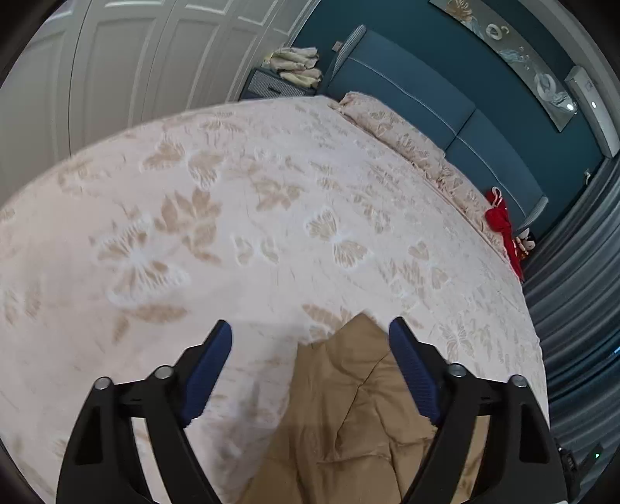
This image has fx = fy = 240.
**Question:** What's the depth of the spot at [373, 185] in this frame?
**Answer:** 63.5cm.

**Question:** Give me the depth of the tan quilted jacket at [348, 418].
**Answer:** 18.8cm.

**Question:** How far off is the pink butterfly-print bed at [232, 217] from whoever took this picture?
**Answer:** 31.0cm.

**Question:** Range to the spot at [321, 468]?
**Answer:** 14.9cm.

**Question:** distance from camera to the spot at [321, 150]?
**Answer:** 61.6cm.

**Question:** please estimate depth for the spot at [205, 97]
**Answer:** 109.5cm.

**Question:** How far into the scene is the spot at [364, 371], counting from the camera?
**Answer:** 22.4cm.

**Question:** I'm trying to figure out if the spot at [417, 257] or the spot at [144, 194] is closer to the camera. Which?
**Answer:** The spot at [144, 194].

